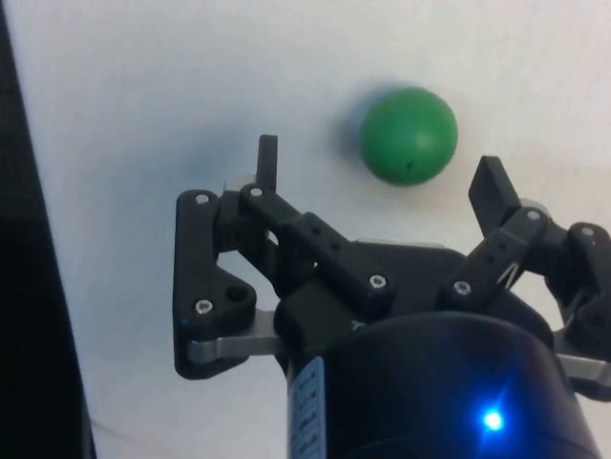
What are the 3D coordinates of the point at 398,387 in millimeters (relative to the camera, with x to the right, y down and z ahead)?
(17, 27, 107)

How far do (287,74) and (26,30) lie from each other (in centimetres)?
12.1

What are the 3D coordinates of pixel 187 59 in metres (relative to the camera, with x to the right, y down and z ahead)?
(-0.056, -0.084, 0.271)

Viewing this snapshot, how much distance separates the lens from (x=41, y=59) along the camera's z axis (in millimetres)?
276

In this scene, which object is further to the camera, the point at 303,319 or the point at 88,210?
the point at 88,210

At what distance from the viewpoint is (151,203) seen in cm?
32.4

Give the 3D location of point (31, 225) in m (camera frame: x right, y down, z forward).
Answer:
(-0.654, -0.035, 1.391)

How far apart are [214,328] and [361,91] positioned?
17.0 cm

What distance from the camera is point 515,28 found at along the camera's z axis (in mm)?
254

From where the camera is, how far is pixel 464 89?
0.894 feet

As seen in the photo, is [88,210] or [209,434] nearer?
[88,210]

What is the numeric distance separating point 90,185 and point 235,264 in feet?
0.304

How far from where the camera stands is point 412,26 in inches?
10.06

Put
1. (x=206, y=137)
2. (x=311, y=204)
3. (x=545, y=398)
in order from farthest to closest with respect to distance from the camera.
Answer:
(x=311, y=204)
(x=206, y=137)
(x=545, y=398)

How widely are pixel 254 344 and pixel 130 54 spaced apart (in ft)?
0.595

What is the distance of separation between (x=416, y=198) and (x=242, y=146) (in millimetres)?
97

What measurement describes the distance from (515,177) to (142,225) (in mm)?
206

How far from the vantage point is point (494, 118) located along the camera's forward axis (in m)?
0.281

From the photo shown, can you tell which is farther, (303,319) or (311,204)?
(311,204)

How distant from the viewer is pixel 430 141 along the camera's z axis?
0.809ft

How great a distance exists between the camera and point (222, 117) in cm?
28.8

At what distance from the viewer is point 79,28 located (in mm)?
265

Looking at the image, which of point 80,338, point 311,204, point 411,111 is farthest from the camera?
point 80,338
